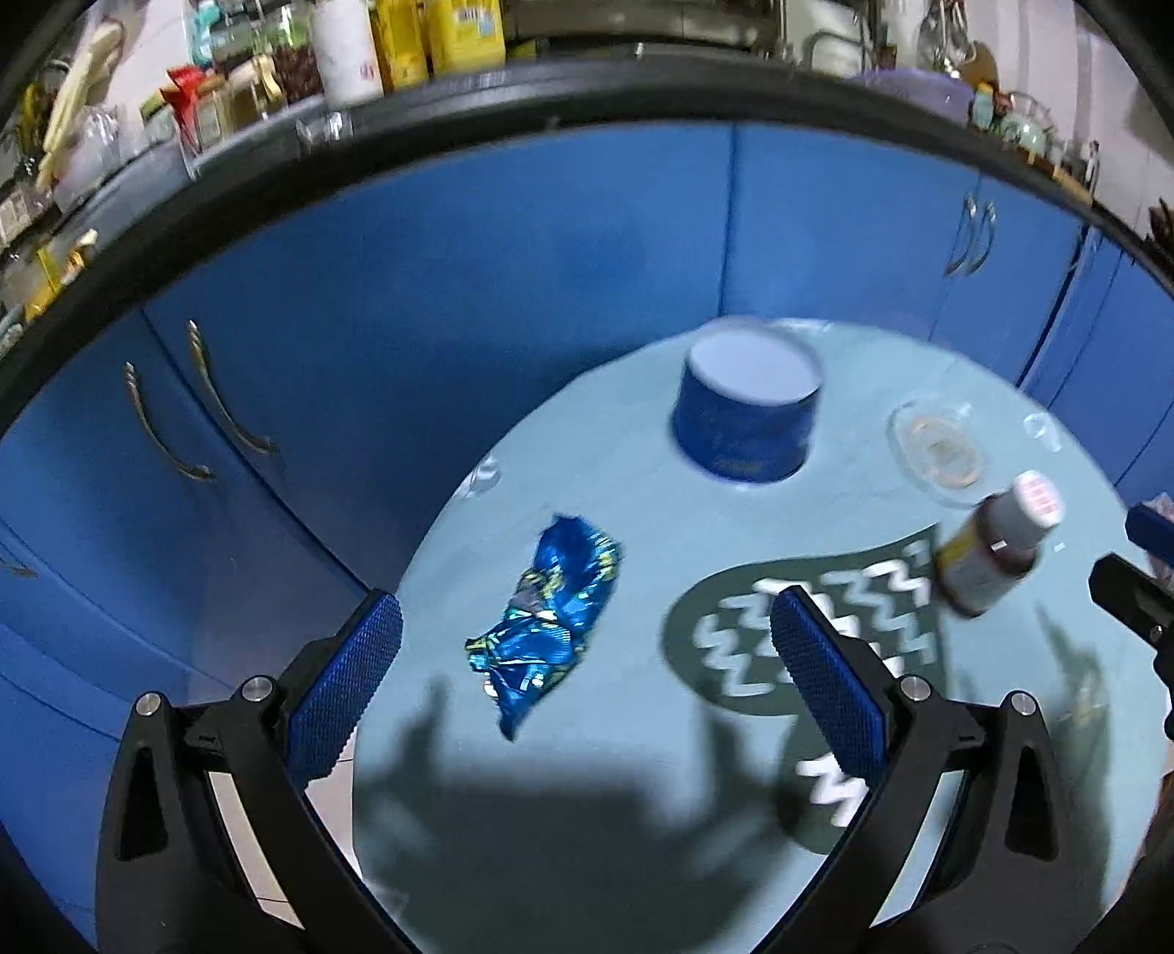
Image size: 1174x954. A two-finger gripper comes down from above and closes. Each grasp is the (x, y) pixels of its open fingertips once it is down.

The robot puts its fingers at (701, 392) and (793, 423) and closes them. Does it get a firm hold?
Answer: No

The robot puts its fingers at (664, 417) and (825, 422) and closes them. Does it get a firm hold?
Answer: Yes

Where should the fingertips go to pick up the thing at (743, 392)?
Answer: [[666, 388], [828, 428]]

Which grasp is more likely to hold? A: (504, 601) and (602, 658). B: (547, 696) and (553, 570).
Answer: A

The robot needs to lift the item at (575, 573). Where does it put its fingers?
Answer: [[496, 599], [609, 663]]

